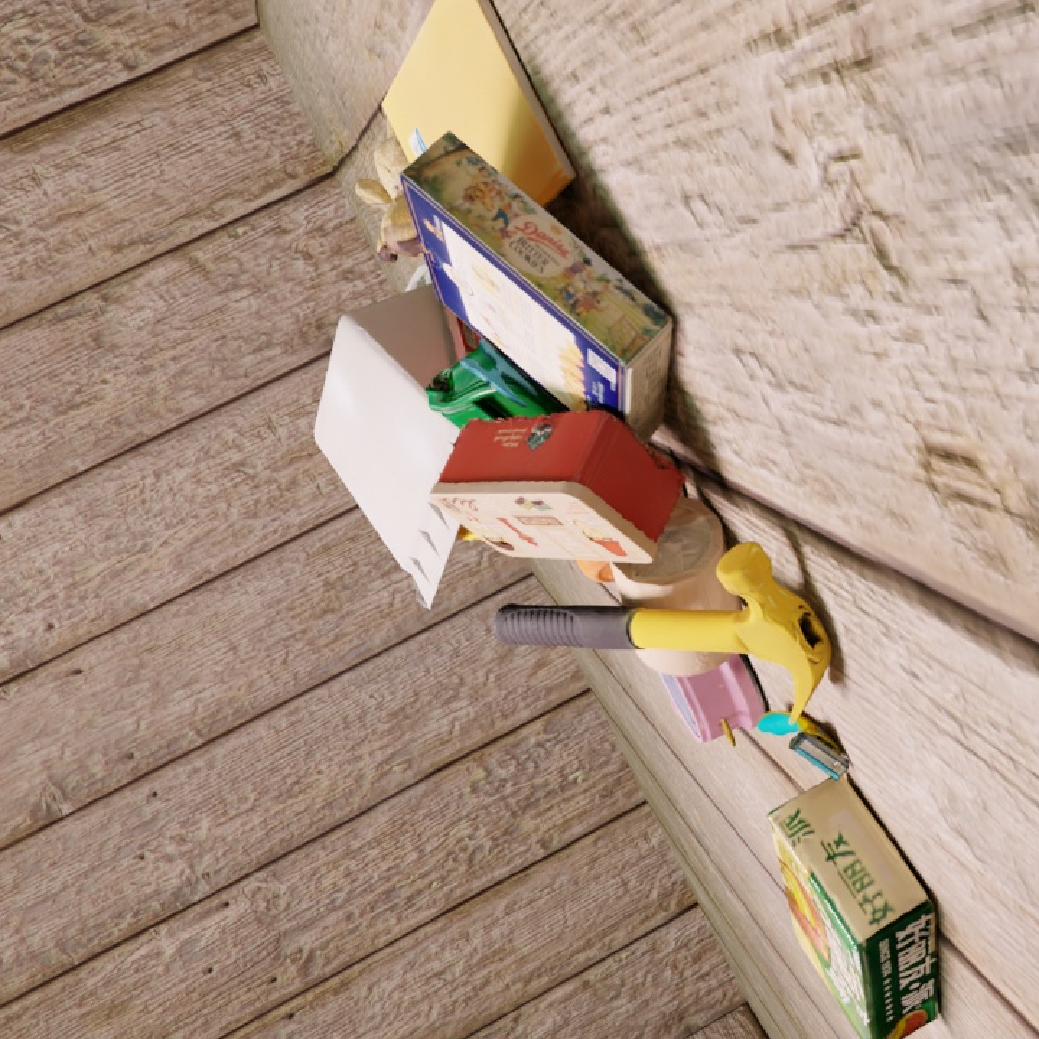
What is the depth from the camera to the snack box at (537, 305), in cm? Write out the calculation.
Edges: (402, 176), (665, 399)
Real size across the view: about 21.7 cm
Size in pixels = sqrt((665 - 402)^2 + (399 - 176)^2) = 345 px
Focal length: about 1320 px
Distance from the camera = focal length * real size / size in pixels = 1320 * 21.7 / 345 = 83.0 cm
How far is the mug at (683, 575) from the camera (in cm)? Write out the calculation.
Edges: (683, 495), (683, 677)
Real size across the view: about 12.8 cm
Size in pixels = 677 - 495 = 182 px
Distance from the camera = focal length * real size / size in pixels = 1320 * 12.8 / 182 = 92.8 cm
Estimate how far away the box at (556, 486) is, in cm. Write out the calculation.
Edges: (434, 484), (683, 496)
Real size across the view: about 16.5 cm
Size in pixels = sqrt((683 - 434)^2 + (496 - 484)^2) = 249 px
Distance from the camera = focal length * real size / size in pixels = 1320 * 16.5 / 249 = 87.5 cm
